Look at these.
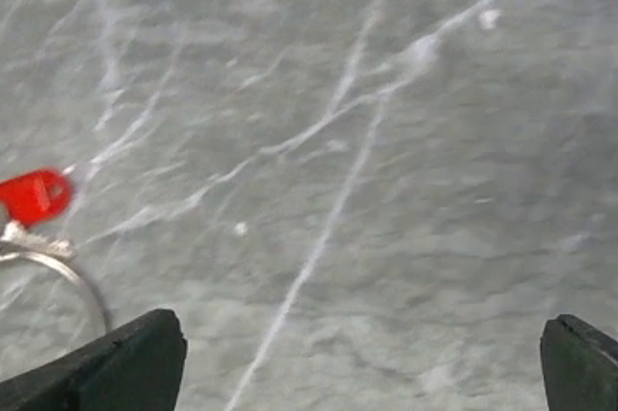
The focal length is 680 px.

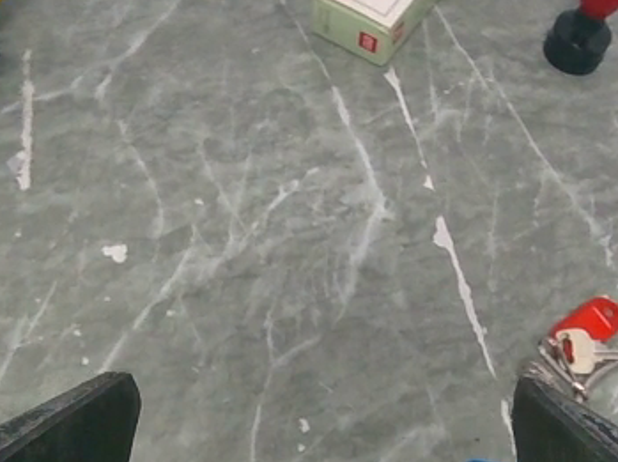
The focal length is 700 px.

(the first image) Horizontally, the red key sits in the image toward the left.
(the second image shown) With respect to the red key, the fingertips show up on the left side of the frame.
